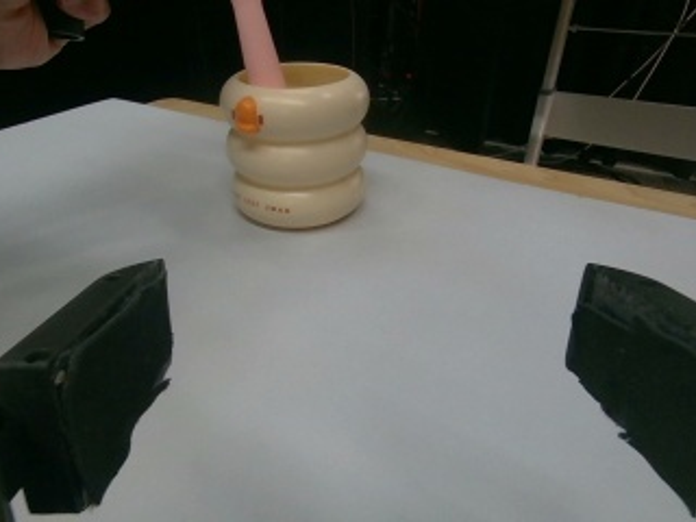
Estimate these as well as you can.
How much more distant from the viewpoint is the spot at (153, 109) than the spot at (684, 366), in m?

0.527 meters

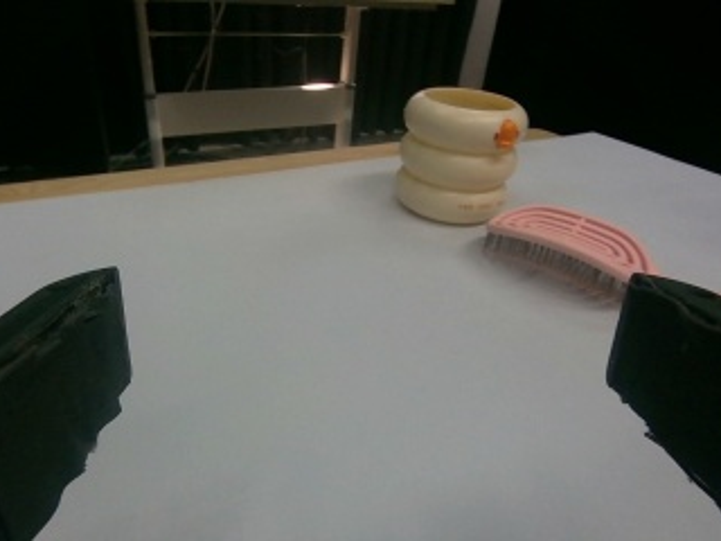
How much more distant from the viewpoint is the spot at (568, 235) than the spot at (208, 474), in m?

0.165 meters

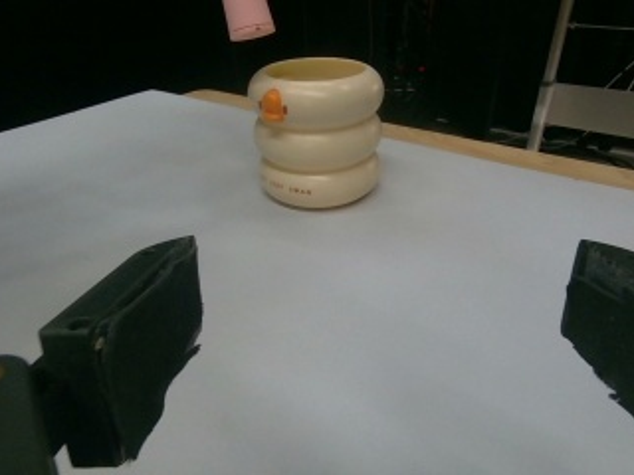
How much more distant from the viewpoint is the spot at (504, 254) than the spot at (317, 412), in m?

0.090 meters

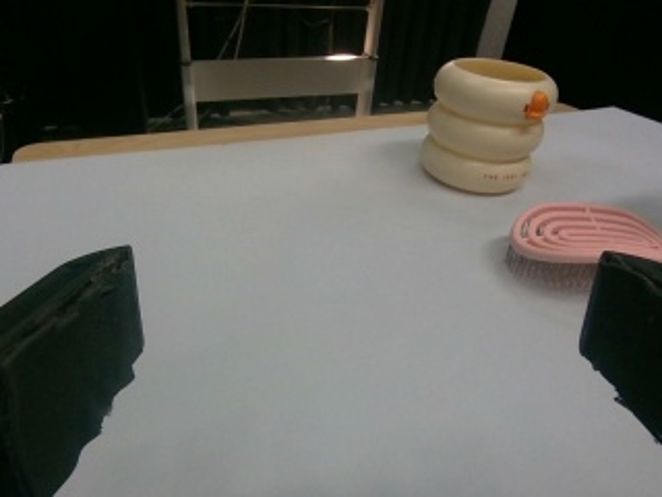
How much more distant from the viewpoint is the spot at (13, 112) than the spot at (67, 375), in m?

1.454 meters

